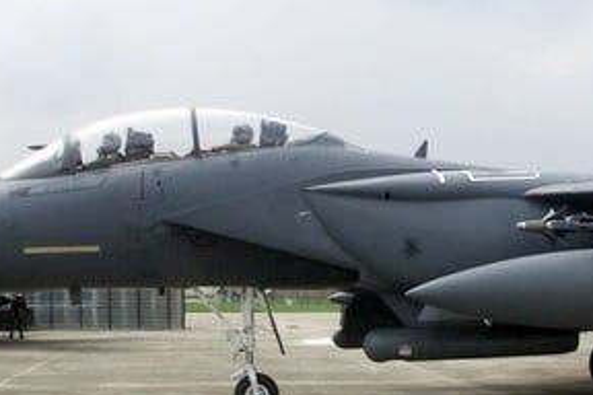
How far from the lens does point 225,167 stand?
9114mm

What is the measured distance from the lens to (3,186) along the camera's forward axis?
9.19m

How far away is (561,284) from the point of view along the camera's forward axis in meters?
8.06

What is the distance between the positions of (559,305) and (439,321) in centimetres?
122

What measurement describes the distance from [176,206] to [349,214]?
5.32ft

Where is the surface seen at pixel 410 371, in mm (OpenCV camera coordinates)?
(1674, 2549, 13853)

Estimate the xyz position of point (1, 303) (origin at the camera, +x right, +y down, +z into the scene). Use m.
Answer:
(-8.17, 2.94, 26.43)

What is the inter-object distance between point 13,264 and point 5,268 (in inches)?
3.4

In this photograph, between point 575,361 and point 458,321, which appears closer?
point 458,321

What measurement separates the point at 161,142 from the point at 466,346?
3.46m

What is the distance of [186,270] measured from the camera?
919 centimetres

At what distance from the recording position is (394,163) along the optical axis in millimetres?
9697

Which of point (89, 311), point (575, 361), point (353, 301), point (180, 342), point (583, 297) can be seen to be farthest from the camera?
point (89, 311)

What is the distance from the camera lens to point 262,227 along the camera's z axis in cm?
900

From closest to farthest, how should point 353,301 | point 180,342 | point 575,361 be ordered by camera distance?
point 353,301 < point 575,361 < point 180,342

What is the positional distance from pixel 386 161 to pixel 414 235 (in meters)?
0.97

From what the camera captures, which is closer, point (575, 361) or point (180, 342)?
point (575, 361)

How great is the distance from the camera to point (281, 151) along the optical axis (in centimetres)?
933

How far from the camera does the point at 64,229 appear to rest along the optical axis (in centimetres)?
894

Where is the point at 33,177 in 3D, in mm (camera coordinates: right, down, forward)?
(-2496, -180, 9181)

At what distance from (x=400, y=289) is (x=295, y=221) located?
1210 millimetres

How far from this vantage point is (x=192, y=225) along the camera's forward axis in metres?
8.96

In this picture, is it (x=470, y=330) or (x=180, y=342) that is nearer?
(x=470, y=330)
